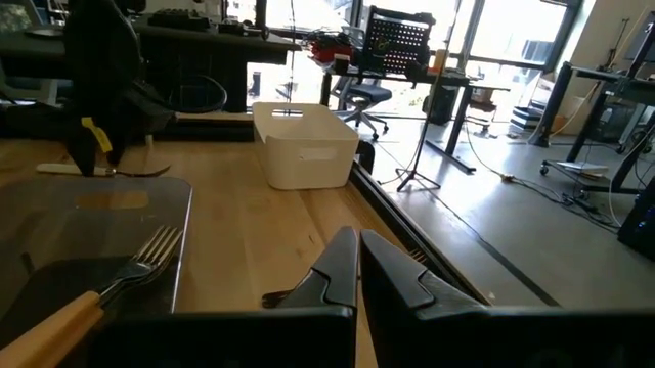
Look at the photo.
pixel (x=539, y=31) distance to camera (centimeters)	437.3
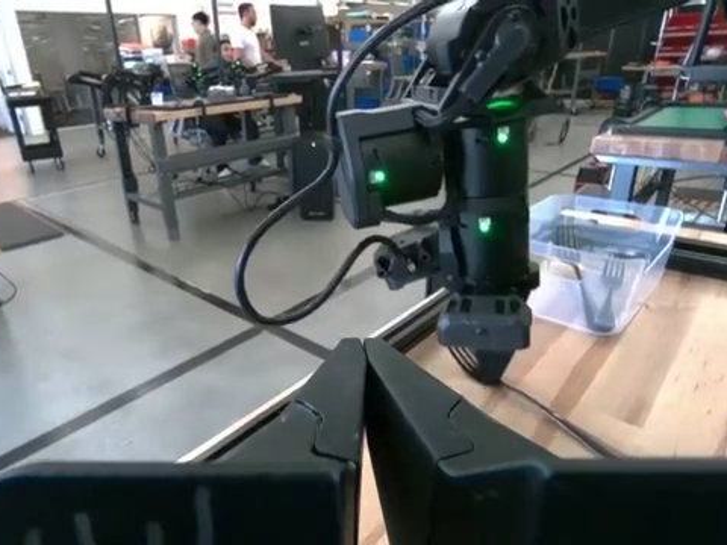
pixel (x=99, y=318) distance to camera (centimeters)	230.5
